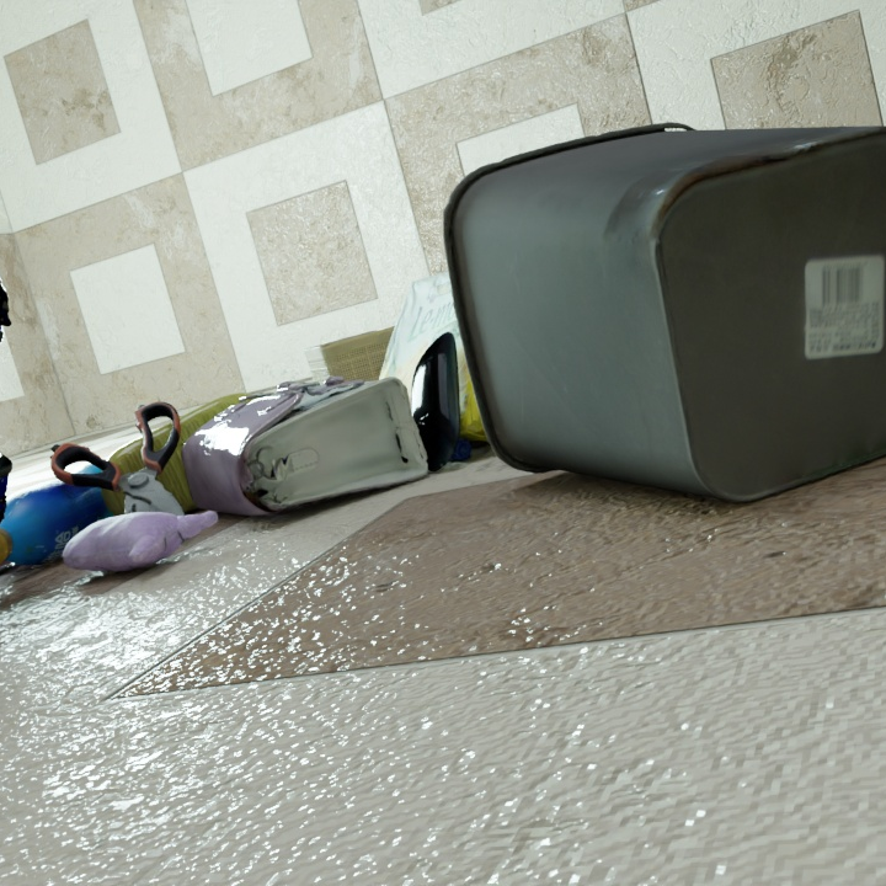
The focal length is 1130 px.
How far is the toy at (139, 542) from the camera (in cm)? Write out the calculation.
Opposite edges: (62, 553), (215, 523)
Actual span ≈ 11.0 cm
Span in the image = √((215 - 62)² + (553 - 523)²) = 156 px
Distance from the camera = focal length × actual span / span in the image = 1130 × 11.0 / 156 = 79.7 cm
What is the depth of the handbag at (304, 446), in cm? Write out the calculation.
Opposite edges: (185, 471), (414, 418)
Actual span ≈ 18.8 cm
Span in the image = √((414 - 185)² + (471 - 418)²) = 235 px
Distance from the camera = focal length × actual span / span in the image = 1130 × 18.8 / 235 = 90.4 cm
